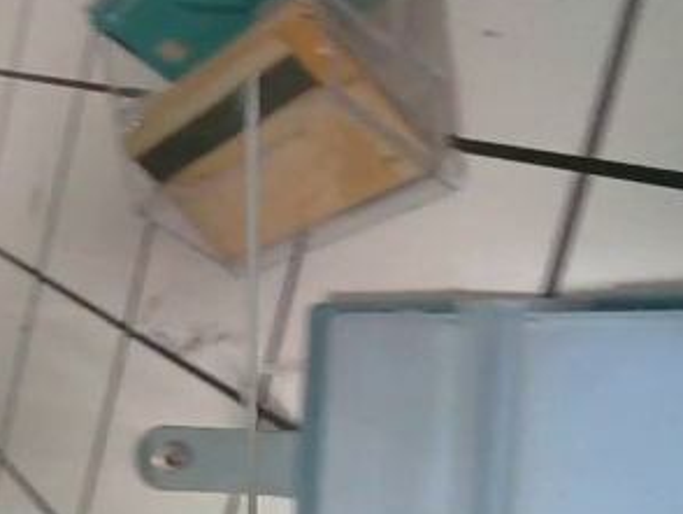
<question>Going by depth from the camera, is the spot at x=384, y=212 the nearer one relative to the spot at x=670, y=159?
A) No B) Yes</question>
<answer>A</answer>
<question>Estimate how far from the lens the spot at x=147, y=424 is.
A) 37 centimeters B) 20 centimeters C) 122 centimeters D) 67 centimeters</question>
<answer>A</answer>
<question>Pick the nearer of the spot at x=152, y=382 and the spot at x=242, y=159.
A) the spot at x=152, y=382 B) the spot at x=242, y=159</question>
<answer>B</answer>
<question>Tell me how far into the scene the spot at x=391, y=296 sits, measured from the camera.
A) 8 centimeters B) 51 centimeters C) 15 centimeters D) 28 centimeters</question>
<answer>D</answer>
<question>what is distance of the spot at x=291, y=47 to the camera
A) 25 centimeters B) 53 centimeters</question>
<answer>A</answer>
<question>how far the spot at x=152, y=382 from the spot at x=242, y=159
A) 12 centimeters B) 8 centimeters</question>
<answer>A</answer>
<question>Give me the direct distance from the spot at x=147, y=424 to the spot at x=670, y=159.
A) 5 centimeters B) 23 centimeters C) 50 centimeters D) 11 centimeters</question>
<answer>B</answer>
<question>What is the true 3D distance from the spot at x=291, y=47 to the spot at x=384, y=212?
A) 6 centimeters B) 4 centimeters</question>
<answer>A</answer>
